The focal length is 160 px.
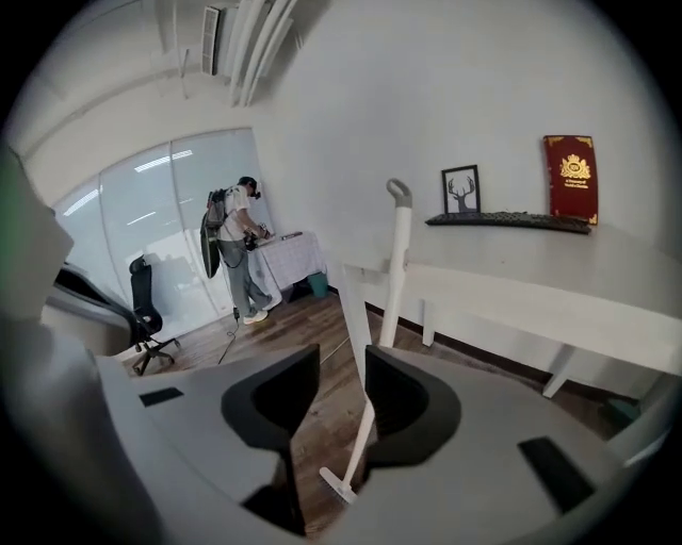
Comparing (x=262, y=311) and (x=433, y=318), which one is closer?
(x=433, y=318)

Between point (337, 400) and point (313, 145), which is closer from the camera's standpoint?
point (337, 400)

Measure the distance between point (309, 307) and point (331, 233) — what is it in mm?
781

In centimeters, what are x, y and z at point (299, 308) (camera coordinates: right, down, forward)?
(-44.4, 41.3, 163.7)

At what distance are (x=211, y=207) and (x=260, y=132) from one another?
1.38 m

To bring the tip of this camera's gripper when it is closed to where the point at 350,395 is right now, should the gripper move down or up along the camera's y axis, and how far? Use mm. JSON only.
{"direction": "down", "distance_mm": 571}

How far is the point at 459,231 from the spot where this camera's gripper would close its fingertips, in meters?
0.46

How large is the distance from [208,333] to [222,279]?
2.190 ft

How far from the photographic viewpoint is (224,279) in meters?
1.74

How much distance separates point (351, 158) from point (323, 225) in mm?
678

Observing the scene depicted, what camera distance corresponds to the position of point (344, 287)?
41.4 cm

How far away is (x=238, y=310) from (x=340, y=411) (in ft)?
4.56

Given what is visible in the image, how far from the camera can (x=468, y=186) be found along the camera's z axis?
49.3cm

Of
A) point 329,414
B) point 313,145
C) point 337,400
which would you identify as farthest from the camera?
point 313,145

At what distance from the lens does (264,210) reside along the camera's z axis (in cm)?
190.0

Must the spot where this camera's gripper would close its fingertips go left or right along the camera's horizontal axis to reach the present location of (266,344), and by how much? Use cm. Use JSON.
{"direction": "left", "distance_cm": 60.7}

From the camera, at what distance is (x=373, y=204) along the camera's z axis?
0.92m

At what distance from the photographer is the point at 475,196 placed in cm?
48.3

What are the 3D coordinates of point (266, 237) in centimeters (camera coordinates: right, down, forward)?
(-78.1, -32.4, 156.6)

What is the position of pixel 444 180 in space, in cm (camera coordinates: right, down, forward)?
(43.2, -37.4, 55.9)

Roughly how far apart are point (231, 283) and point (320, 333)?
38.30 inches

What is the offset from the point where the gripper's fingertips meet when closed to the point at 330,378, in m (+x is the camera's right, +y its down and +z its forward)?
(-0.056, 0.556, 0.685)

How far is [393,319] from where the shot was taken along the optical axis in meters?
0.20

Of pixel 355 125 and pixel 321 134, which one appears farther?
pixel 321 134

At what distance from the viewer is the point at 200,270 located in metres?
1.55

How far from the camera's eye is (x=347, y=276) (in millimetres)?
399

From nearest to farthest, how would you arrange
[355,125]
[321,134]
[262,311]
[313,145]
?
[355,125] → [321,134] → [313,145] → [262,311]
